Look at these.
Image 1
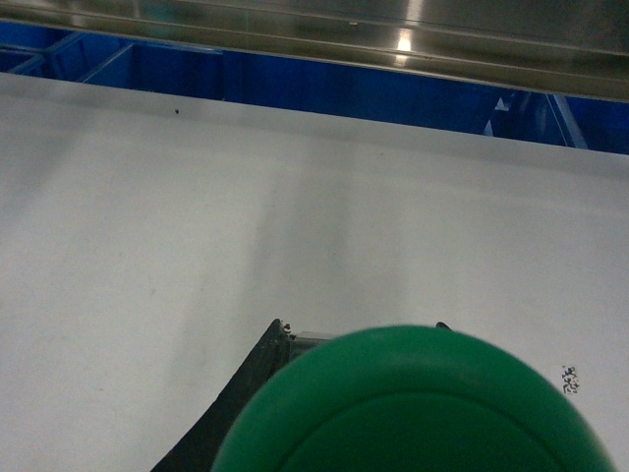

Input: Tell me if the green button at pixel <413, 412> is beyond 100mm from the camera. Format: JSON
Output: {"estimate": false}
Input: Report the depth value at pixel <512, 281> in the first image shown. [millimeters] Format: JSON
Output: {"estimate_mm": 291}
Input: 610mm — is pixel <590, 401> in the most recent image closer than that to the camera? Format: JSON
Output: {"estimate": true}
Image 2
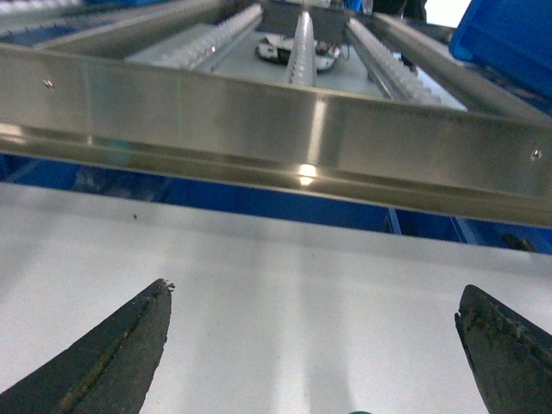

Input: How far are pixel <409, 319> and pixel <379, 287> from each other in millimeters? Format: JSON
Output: {"estimate_mm": 42}
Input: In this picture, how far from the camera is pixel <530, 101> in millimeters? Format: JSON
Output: {"estimate_mm": 330}
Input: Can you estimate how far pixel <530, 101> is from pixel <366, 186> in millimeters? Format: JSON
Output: {"estimate_mm": 177}
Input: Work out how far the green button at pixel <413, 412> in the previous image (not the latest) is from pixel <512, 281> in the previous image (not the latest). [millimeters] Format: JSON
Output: {"estimate_mm": 266}
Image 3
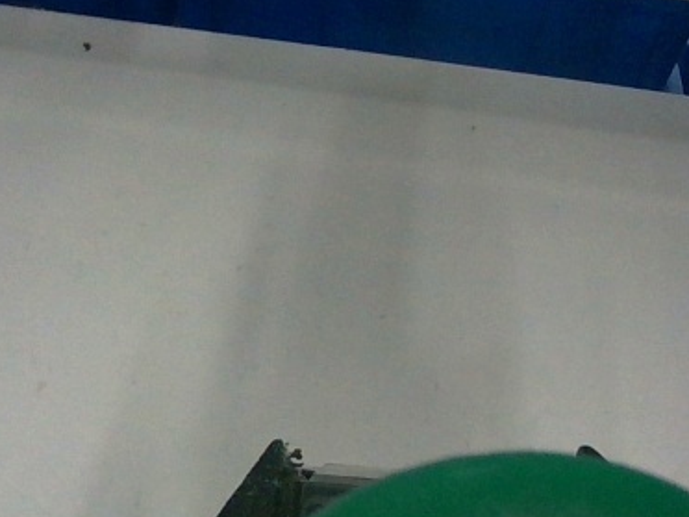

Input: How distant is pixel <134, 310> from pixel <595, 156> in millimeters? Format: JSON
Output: {"estimate_mm": 224}
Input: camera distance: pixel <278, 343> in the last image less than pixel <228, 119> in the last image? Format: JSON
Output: {"estimate": true}
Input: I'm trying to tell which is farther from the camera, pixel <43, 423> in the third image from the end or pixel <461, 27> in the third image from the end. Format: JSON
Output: {"estimate": "pixel <461, 27> in the third image from the end"}
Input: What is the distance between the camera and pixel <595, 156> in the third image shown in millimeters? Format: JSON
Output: {"estimate_mm": 356}
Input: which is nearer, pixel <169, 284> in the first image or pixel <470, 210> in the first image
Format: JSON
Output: {"estimate": "pixel <169, 284> in the first image"}
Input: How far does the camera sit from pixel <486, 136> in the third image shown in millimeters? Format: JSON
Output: {"estimate_mm": 362}
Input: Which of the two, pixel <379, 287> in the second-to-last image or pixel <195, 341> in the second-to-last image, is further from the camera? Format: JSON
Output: {"estimate": "pixel <379, 287> in the second-to-last image"}
